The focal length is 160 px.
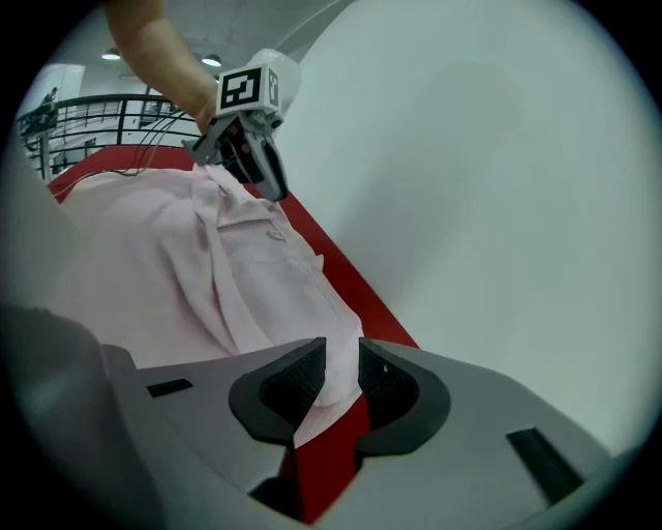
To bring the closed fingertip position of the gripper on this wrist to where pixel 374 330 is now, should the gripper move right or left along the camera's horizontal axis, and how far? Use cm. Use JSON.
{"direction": "right", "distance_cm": 6.7}

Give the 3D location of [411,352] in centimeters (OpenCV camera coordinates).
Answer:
(4.4, 5.3, 8.2)

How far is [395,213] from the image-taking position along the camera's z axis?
290mm

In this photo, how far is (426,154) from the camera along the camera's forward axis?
23.5 centimetres

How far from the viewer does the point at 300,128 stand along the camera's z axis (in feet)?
1.669

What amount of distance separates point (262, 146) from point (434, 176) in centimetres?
28.2

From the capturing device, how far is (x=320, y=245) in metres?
0.358

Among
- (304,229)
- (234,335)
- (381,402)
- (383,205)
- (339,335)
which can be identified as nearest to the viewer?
(381,402)

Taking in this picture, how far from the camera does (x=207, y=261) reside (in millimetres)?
167

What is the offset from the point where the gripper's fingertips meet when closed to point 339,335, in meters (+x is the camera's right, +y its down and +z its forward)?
(0.009, 0.032, 0.069)

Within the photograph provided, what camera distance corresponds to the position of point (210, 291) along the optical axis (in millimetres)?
142

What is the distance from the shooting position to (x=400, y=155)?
0.885 ft

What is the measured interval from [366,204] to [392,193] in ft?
0.209

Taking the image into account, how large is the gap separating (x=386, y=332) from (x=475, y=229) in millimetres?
223

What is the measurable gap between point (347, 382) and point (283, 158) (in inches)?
30.51

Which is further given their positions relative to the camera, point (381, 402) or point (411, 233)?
point (411, 233)

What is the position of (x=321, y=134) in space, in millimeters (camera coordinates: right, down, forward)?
(-55, -426, 426)

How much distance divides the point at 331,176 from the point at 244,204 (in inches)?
9.42

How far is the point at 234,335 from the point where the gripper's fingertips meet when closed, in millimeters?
92

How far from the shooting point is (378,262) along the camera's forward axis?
1.051ft

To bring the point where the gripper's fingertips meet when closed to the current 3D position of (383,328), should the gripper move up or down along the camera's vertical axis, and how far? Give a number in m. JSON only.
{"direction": "down", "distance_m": 0.059}

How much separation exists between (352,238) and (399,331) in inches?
8.84

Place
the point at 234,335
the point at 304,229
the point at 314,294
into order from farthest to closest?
the point at 304,229, the point at 314,294, the point at 234,335

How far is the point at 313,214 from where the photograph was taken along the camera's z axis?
0.455m

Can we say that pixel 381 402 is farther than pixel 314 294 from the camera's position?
No

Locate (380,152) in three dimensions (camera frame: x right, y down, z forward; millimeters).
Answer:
(93, -247, 299)

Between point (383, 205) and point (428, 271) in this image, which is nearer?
point (428, 271)
